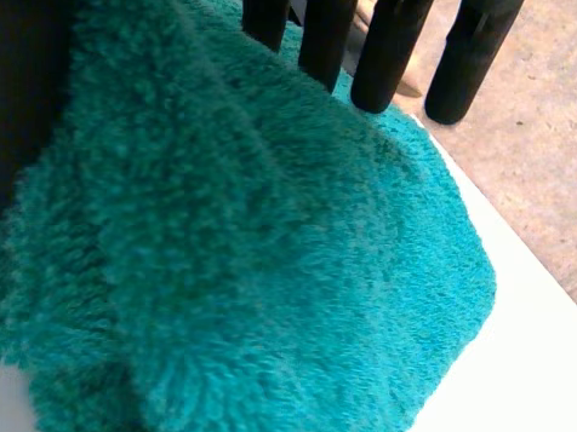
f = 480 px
Of the spot at (498,247) and the spot at (485,125), which one is farther from the camera? The spot at (485,125)
Depth order question: does the spot at (312,35) come after the spot at (452,426) going away from the camera? No
Can you tell how far the spot at (464,395) is from the camera? Answer in millimeters. 213 mm
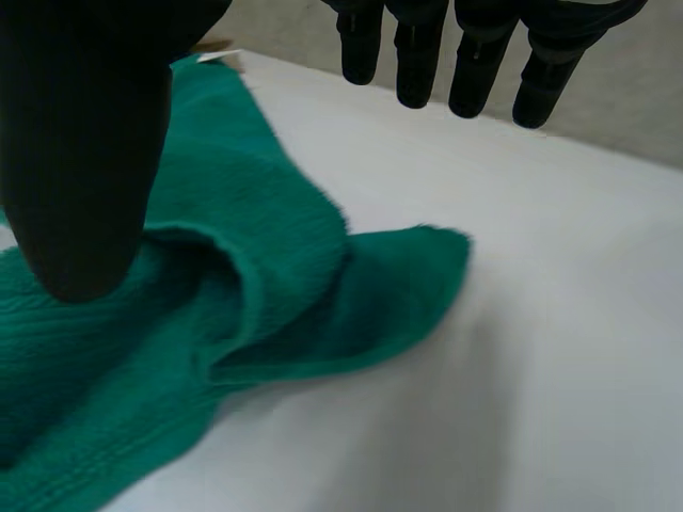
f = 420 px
Of the spot at (442,466) and the spot at (353,229), which one is farther from the camera? The spot at (353,229)
Depth order question: does the spot at (34,432) come after the spot at (634,100) going away from the camera? No
Can you tell how far the spot at (554,138) is from the camera? Answer in millimeters. 587 mm
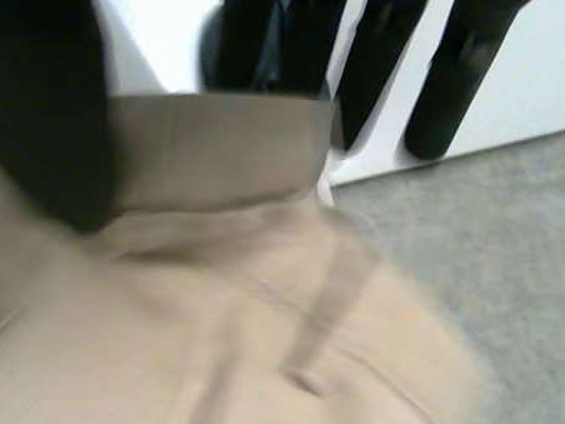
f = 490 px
Of the spot at (189,49) and the spot at (455,155), which one is farther from the camera? The spot at (455,155)
Depth order question: does the spot at (501,334) come after the spot at (413,252) going away from the camera? No
Can you tell how far the spot at (495,269) is from the camera? Answer in millimeters. 733 mm
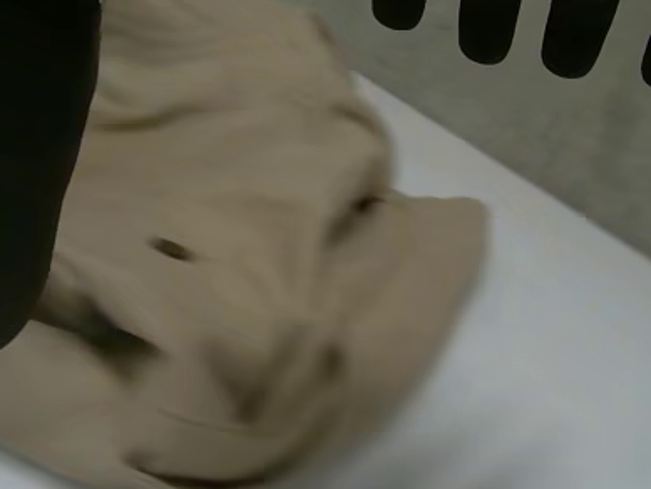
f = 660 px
Of the spot at (497,200) and the spot at (303,442), which one is farther from the camera? The spot at (497,200)
Depth order question: does the spot at (621,89) come after the spot at (492,268) going away from the camera? Yes
Can you tell how far the spot at (524,109) is from the camera? Answer in millimeters. 734 mm
